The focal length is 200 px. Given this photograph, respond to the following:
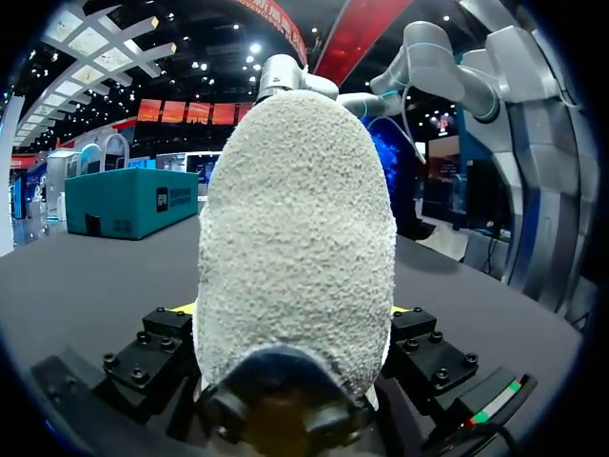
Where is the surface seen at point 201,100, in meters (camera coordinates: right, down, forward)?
(-3.029, -4.005, 4.867)

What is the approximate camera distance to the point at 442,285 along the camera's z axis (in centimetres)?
20.7

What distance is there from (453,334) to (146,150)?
6898 millimetres

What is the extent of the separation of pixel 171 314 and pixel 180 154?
20.999 feet

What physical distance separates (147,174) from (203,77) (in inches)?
240.40

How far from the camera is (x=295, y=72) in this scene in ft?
1.262

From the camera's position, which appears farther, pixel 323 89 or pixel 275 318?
pixel 323 89

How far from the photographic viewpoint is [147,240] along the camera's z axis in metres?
0.309

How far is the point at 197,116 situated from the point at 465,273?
266.23 inches

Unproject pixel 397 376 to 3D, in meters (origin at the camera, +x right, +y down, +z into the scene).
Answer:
(0.038, 0.056, 0.054)

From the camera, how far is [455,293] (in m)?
0.181

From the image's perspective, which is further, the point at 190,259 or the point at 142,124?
the point at 142,124

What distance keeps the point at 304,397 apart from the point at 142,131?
711.2 centimetres

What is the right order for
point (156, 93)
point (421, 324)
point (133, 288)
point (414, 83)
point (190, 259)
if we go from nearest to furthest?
point (421, 324)
point (133, 288)
point (190, 259)
point (414, 83)
point (156, 93)

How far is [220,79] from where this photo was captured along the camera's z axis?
434.2 cm

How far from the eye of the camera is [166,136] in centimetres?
470.4

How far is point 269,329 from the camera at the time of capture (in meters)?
0.045

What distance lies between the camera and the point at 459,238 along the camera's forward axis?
155.0cm

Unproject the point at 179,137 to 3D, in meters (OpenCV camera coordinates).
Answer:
(-3.565, -2.724, 4.869)

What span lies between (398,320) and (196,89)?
22.674 ft

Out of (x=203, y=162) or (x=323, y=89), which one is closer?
(x=323, y=89)

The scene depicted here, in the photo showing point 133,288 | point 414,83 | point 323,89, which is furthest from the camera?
point 323,89

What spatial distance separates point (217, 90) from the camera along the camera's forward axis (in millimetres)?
4823
